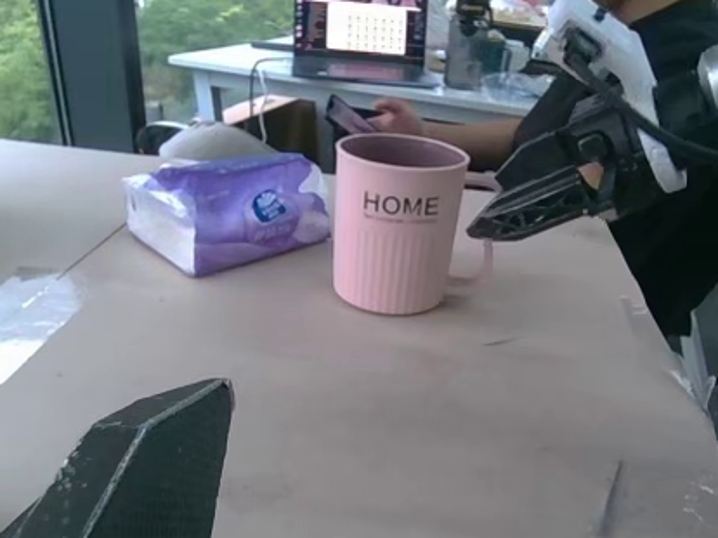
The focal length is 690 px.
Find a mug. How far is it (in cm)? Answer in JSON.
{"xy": [396, 221], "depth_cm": 37.3}
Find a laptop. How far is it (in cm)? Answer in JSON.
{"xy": [361, 6], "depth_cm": 136.9}
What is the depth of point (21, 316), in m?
0.376
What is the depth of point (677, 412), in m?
0.349
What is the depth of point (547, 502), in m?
0.283
